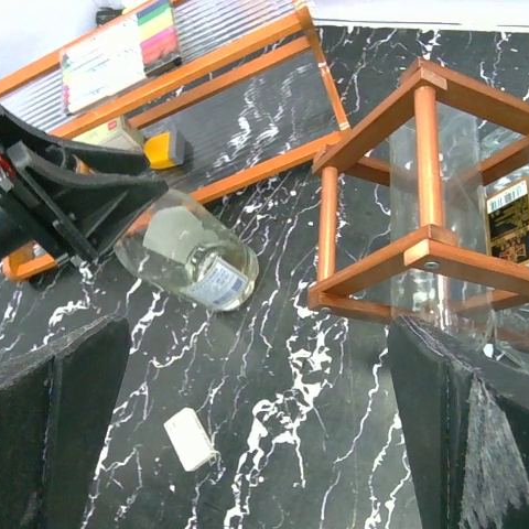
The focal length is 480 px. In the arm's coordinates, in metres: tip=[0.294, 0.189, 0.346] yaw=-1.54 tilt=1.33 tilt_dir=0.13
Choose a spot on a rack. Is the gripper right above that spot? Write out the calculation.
Rack: at (428, 252)
Spot straight below the gripper: (406, 433)
Error right in the picture ≈ 0.050 m
Error up in the picture ≈ 0.060 m
Picture right, in the arm's axes = (cos(yaw), sin(yaw)) = (cos(-1.54), sin(-1.54)) = (0.031, -1.000)
Picture up, in the arm's axes = (-sin(yaw), cos(yaw)) = (1.000, 0.031)
Move = error right · picture right + error up · picture up = 0.050 · (0.031, -1.000) + 0.060 · (1.000, 0.031) = (0.062, -0.048) m
New position = tip + move = (0.294, 0.189) + (0.062, -0.048) = (0.356, 0.141) m
Distance to move = √(0.062² + (-0.048)²) = 0.078 m
Lined up (within 0.02 m)? 0.078 ≥ 0.02, so no
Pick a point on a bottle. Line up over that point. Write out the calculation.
Bottle: at (177, 248)
Spot straight below the gripper: (406, 433)
Error right in the picture ≈ -0.168 m
Error up in the picture ≈ 0.155 m
Picture right, in the arm's axes = (cos(yaw), sin(yaw)) = (cos(-1.54), sin(-1.54)) = (0.031, -1.000)
Picture up, in the arm's axes = (-sin(yaw), cos(yaw)) = (1.000, 0.031)
Move = error right · picture right + error up · picture up = -0.168 · (0.031, -1.000) + 0.155 · (1.000, 0.031) = (0.150, 0.173) m
New position = tip + move = (0.294, 0.189) + (0.150, 0.173) = (0.444, 0.362) m
Distance to move = √(0.150² + 0.173²) = 0.229 m
Already lined up (within 0.02 m)? 0.229 ≥ 0.02, so no
